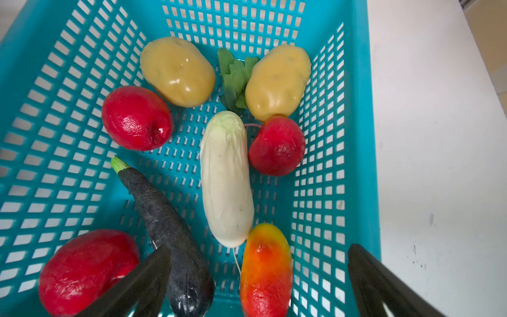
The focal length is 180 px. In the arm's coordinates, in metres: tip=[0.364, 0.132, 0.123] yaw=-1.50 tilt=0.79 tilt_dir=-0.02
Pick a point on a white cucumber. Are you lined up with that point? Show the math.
White cucumber: pixel (226, 178)
Where the gripper would land if lowered straight down: (251, 239)
Error right in the picture ≈ -0.024 m
Error up in the picture ≈ 0.050 m
Picture right, in the arm's axes = (cos(yaw), sin(yaw)) = (cos(-1.50), sin(-1.50)) = (0.071, -0.997)
Picture up, in the arm's axes = (-sin(yaw), cos(yaw)) = (0.997, 0.071)
Move = error right · picture right + error up · picture up = -0.024 · (0.071, -0.997) + 0.050 · (0.997, 0.071) = (0.048, 0.027) m
Goal = tip + move = (0.364, 0.132) + (0.048, 0.027) = (0.412, 0.159) m
Length of the move = √(0.048² + 0.027²) = 0.055 m
Lined up (within 0.02 m)? 0.055 ≥ 0.02, so no
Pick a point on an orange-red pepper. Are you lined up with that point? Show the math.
Orange-red pepper: pixel (266, 271)
Where the gripper would land if lowered straight down: (251, 239)
Error right in the picture ≈ 0.012 m
Error up in the picture ≈ -0.022 m
Picture right, in the arm's axes = (cos(yaw), sin(yaw)) = (cos(-1.50), sin(-1.50)) = (0.071, -0.997)
Picture up, in the arm's axes = (-sin(yaw), cos(yaw)) = (0.997, 0.071)
Move = error right · picture right + error up · picture up = 0.012 · (0.071, -0.997) + (-0.022) · (0.997, 0.071) = (-0.021, -0.014) m
Goal = tip + move = (0.364, 0.132) + (-0.021, -0.014) = (0.343, 0.118) m
Length of the move = √((-0.021)² + (-0.014)²) = 0.025 m
Lined up (within 0.02 m)? 0.025 ≥ 0.02, so no
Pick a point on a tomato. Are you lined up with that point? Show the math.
Tomato: pixel (137, 117)
Where the gripper would land if lowered straight down: (251, 239)
Error right in the picture ≈ -0.107 m
Error up in the picture ≈ 0.101 m
Picture right, in the arm's axes = (cos(yaw), sin(yaw)) = (cos(-1.50), sin(-1.50)) = (0.071, -0.997)
Picture up, in the arm's axes = (-sin(yaw), cos(yaw)) = (0.997, 0.071)
Move = error right · picture right + error up · picture up = -0.107 · (0.071, -0.997) + 0.101 · (0.997, 0.071) = (0.093, 0.114) m
Goal = tip + move = (0.364, 0.132) + (0.093, 0.114) = (0.457, 0.246) m
Length of the move = √(0.093² + 0.114²) = 0.147 m
Lined up (within 0.02 m)? 0.147 ≥ 0.02, so no
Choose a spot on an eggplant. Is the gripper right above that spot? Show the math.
Eggplant: pixel (164, 219)
Where the gripper would land if lowered straight down: (251, 239)
Error right in the picture ≈ -0.081 m
Error up in the picture ≈ 0.017 m
Picture right, in the arm's axes = (cos(yaw), sin(yaw)) = (cos(-1.50), sin(-1.50)) = (0.071, -0.997)
Picture up, in the arm's axes = (-sin(yaw), cos(yaw)) = (0.997, 0.071)
Move = error right · picture right + error up · picture up = -0.081 · (0.071, -0.997) + 0.017 · (0.997, 0.071) = (0.011, 0.082) m
Goal = tip + move = (0.364, 0.132) + (0.011, 0.082) = (0.375, 0.214) m
Length of the move = √(0.011² + 0.082²) = 0.083 m
Lined up (within 0.02 m)? 0.083 ≥ 0.02, so no
